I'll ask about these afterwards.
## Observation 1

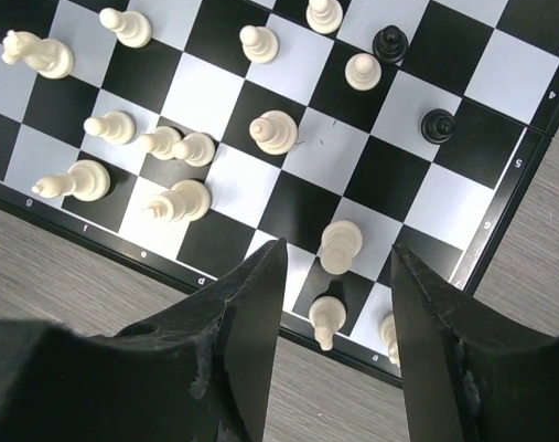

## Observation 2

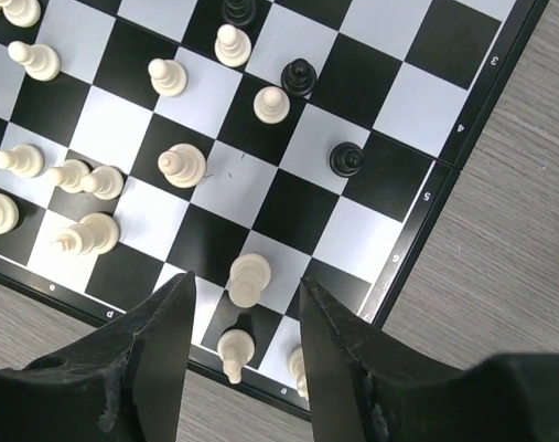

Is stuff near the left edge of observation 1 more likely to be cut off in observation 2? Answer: Yes
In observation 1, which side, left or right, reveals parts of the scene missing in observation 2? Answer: Left
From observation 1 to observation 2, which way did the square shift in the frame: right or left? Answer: Left
